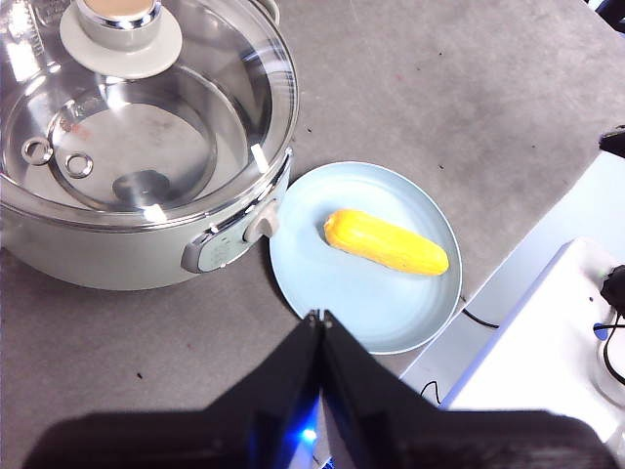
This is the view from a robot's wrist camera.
Operator: Estimate depth: pixel <200, 371>. (Unit: m) Reply in plain English.
Robot: Pixel <200, 371> appears at a camera distance of 0.369 m.
Operator: Does pixel <49, 156> lie beyond 0.74 m of the camera?
Robot: no
Operator: Could you check which is nearer to the camera, pixel <276, 180> or pixel <216, 176>? Reply in plain English.
Robot: Between pixel <216, 176> and pixel <276, 180>, the nearer to the camera turns out to be pixel <276, 180>.
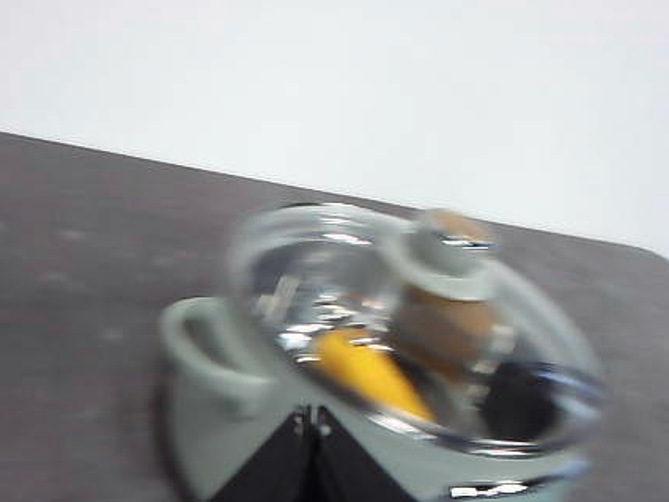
Operator: Estimate depth: pixel <441, 405>. (Unit: m) Reply in plain English.
Robot: Pixel <441, 405> appears at a camera distance of 0.502 m.
Operator: Does pixel <87, 131> lie beyond 1 m of the camera?
Robot: no
Operator: Could you check which is nearer to the camera, pixel <21, 184> or pixel <580, 136>? Reply in plain English.
Robot: Between pixel <580, 136> and pixel <21, 184>, the nearer to the camera turns out to be pixel <21, 184>.
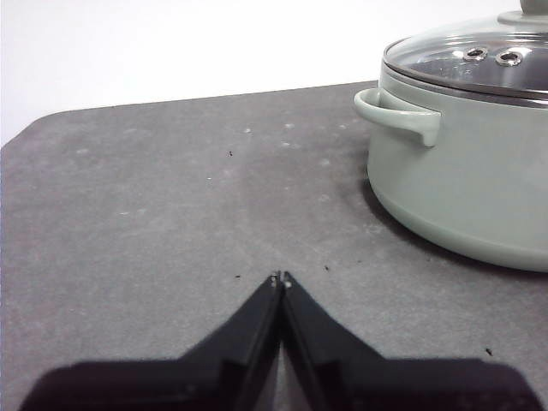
Operator: Estimate depth: pixel <54, 276>. (Unit: m) Reply in plain English.
Robot: Pixel <54, 276> appears at a camera distance of 0.328 m.
Operator: Does pixel <27, 318> lie beyond 0.1 m of the camera?
Robot: yes
Operator: Could you check which is nearer to the camera, pixel <255, 69> or pixel <156, 298>? Reply in plain English.
Robot: Between pixel <156, 298> and pixel <255, 69>, the nearer to the camera turns out to be pixel <156, 298>.
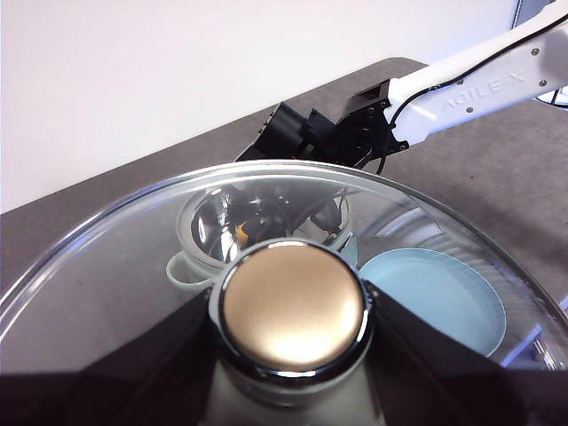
Operator: Estimate depth: pixel <508, 221>. (Unit: m) Reply in plain English.
Robot: Pixel <508, 221> appears at a camera distance of 0.674 m.
Operator: Does pixel <122, 61> lie beyond 0.4 m of the camera?
Robot: yes
Operator: Could you check which is nearer to the camera, pixel <287, 90> or pixel <393, 230>? Reply in plain English.
Robot: Between pixel <393, 230> and pixel <287, 90>, the nearer to the camera turns out to be pixel <393, 230>.
